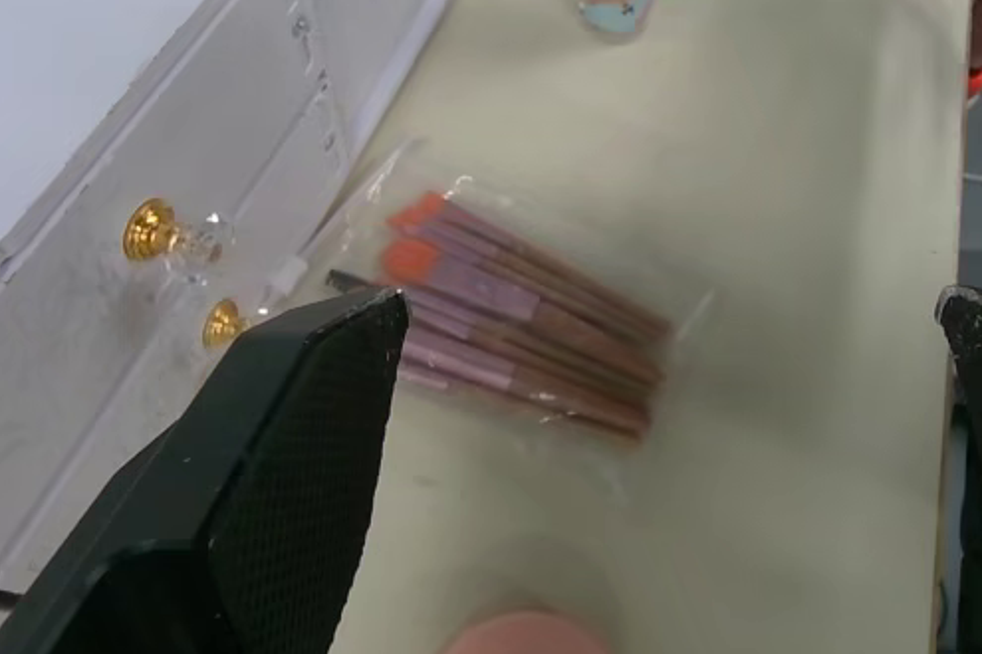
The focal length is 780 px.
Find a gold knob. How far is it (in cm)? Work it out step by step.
Pixel: (221, 322)
Edge pixels: (203, 343), (237, 310)
Span in the image = sqrt((237 - 203)**2 + (343 - 310)**2) = 47 px
Real span ~ 1.3 cm
Distance = focal length * real span / span in the image = 780 * 1.3 / 47 = 21.6 cm
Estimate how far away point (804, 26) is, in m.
0.36
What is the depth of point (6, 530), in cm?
15.6
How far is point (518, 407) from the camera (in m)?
0.25
